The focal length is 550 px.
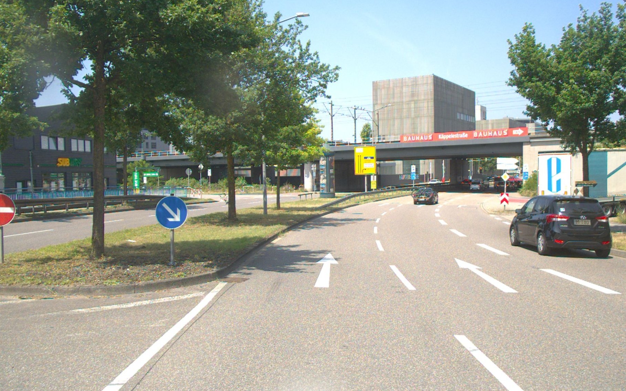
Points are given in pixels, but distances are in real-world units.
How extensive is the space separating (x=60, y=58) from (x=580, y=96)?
55.1ft

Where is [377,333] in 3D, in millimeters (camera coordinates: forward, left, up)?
(6254, -731, -1487)

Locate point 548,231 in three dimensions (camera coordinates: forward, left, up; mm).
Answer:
(14759, -6333, -922)

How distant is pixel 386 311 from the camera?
24.5 ft

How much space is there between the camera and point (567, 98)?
1959 centimetres

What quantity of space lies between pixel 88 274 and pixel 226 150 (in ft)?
47.2

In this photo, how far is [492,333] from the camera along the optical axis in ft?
20.7

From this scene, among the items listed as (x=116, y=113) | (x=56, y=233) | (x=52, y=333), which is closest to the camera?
(x=52, y=333)

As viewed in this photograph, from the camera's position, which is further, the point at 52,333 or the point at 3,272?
the point at 3,272

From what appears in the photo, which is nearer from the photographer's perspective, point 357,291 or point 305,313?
point 305,313

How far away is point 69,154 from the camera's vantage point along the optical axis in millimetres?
49203

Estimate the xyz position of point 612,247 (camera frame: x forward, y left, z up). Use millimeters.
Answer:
(13773, -7530, -1252)

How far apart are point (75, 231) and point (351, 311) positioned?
609 inches

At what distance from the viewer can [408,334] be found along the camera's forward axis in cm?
618

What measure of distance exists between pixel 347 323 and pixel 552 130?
786 inches

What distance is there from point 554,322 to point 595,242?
792cm

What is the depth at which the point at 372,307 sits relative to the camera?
7.87 meters

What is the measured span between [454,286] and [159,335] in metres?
5.47

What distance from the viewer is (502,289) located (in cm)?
930

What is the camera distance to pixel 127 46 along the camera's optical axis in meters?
11.1

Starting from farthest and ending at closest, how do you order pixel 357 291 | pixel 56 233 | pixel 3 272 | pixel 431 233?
pixel 431 233 → pixel 56 233 → pixel 3 272 → pixel 357 291

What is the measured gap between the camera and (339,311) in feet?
24.4

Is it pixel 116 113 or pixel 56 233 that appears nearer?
pixel 116 113
